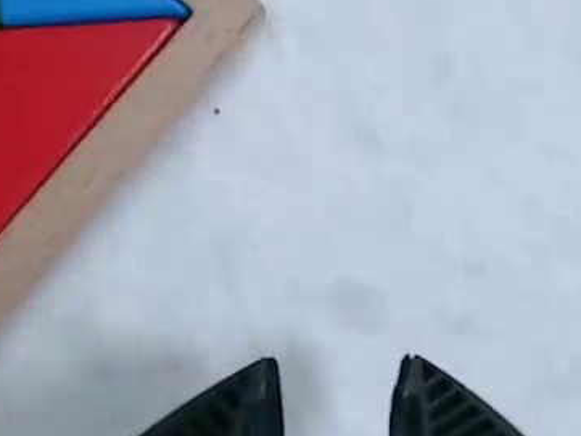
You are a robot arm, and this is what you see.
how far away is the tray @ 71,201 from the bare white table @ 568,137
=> ~3.8 inches
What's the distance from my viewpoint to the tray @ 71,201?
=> ~5.2 inches
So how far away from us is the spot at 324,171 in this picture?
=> ~5.6 inches
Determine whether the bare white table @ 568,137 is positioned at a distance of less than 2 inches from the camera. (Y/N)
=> N
